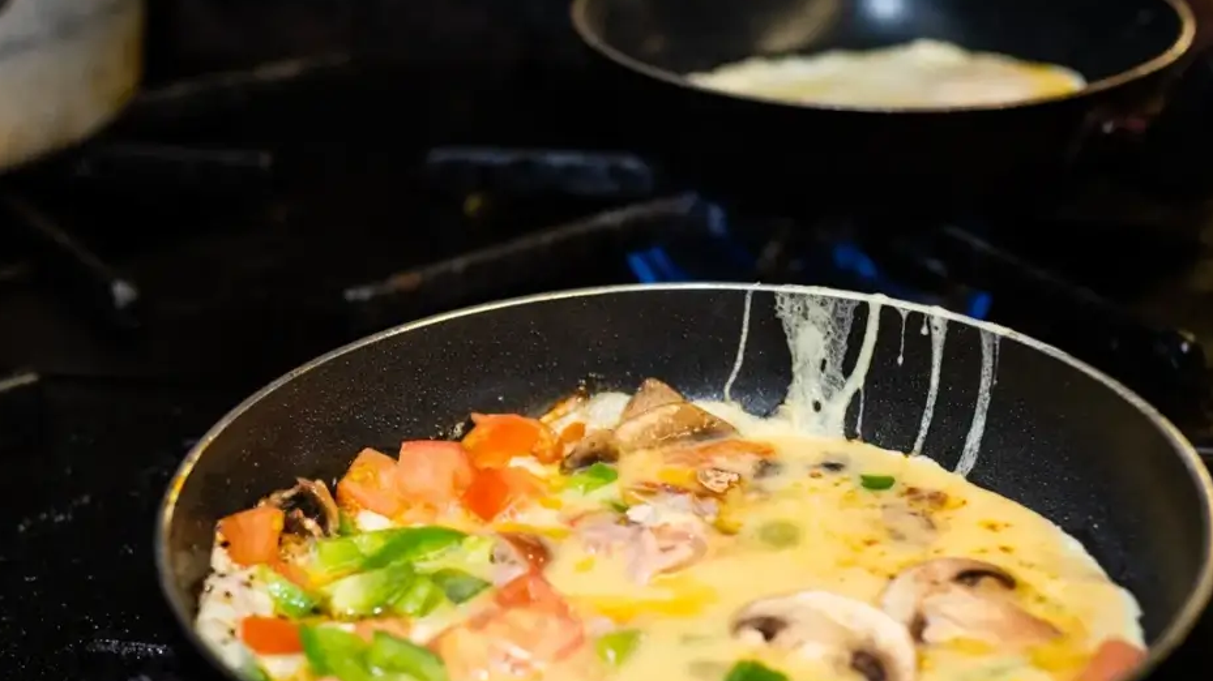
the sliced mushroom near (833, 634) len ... 3.6 cm
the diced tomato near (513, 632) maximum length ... 2.7 cm
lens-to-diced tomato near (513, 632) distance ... 55.8 cm
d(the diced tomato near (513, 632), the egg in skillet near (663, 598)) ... 4.0 cm
